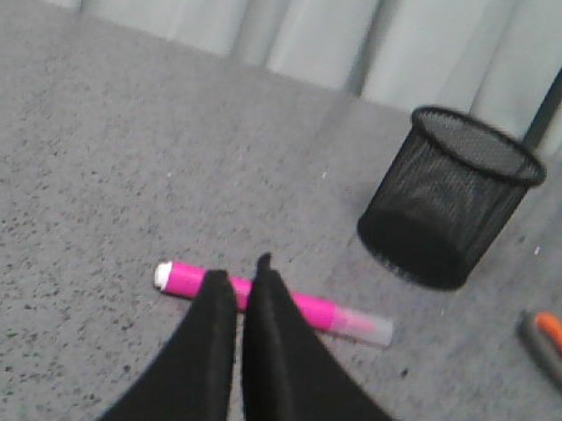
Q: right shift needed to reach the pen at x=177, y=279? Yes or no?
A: no
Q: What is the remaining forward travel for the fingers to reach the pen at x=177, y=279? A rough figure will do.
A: Looks like 17 centimeters.
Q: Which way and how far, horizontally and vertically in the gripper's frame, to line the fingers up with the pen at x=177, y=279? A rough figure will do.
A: It's 3 centimeters to the left and 10 centimeters down.
